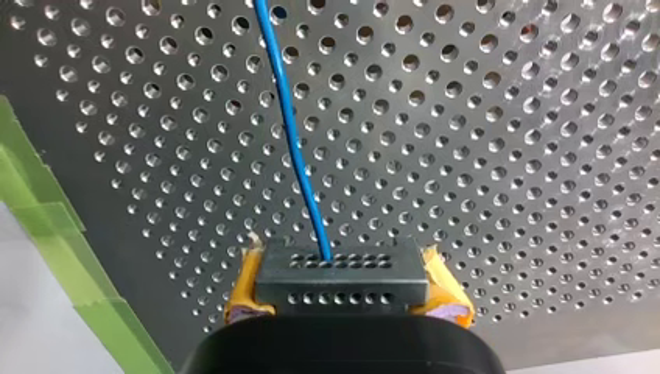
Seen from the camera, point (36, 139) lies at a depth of 278 mm.
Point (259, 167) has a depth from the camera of 289 mm.
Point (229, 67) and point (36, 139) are 127 mm apart.
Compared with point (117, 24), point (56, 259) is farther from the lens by 94 mm.
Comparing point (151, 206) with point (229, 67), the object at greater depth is point (151, 206).
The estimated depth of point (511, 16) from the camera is 234 mm.
